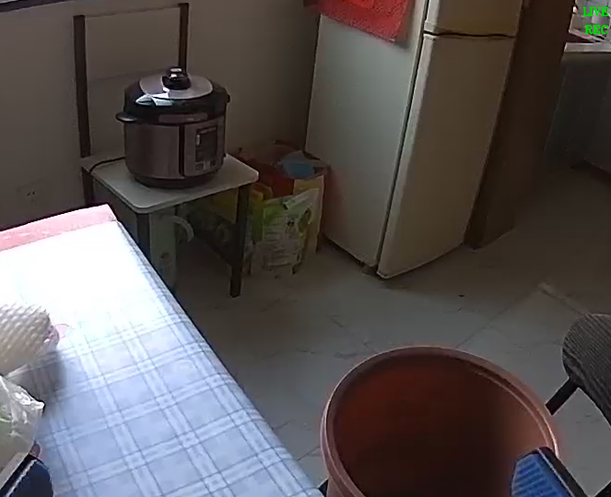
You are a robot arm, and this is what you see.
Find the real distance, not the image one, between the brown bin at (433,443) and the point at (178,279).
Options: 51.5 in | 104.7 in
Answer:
51.5 in
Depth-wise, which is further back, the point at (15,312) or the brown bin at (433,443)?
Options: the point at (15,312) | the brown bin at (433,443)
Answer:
the brown bin at (433,443)
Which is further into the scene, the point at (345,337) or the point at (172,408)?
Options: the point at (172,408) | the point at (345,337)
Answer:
the point at (345,337)
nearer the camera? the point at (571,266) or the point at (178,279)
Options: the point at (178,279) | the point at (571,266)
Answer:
the point at (178,279)
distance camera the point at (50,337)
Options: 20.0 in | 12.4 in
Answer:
20.0 in
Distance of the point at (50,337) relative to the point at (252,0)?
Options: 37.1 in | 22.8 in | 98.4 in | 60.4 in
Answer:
60.4 in
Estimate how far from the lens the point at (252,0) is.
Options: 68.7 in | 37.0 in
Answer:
68.7 in
